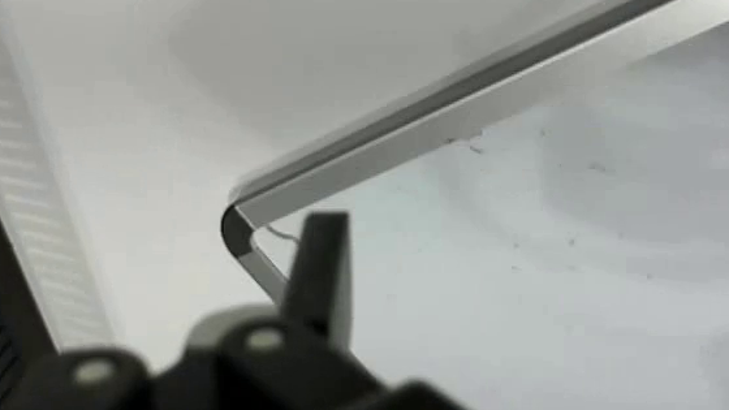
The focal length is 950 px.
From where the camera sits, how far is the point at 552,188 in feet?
1.03

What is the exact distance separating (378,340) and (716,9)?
19.5 cm

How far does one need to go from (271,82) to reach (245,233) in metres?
0.07

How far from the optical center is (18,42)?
36.1 centimetres

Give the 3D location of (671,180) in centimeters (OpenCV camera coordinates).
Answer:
(9.7, -0.8, 29.5)

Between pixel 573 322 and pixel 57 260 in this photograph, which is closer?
pixel 573 322

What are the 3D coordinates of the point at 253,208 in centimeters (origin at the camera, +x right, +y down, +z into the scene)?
(-4.2, 0.1, 36.6)

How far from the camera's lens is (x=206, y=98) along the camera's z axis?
346 mm

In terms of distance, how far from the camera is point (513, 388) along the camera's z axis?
0.38 meters

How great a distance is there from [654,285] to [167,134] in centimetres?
18.6

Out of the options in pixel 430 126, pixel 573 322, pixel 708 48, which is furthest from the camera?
pixel 573 322

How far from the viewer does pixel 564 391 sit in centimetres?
37.0

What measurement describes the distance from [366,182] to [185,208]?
3.35 inches

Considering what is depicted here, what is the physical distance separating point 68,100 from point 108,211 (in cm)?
5.3

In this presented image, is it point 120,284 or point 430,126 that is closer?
point 430,126

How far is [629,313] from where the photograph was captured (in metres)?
0.34

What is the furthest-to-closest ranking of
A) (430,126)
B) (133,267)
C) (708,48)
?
(133,267), (430,126), (708,48)

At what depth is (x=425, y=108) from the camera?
1.024ft

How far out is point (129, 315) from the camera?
0.44 m

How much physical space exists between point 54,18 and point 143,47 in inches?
1.41

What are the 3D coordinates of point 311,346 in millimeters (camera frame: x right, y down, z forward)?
(-6, 17, 117)

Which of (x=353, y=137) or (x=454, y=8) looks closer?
(x=454, y=8)

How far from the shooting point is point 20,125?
0.39 metres
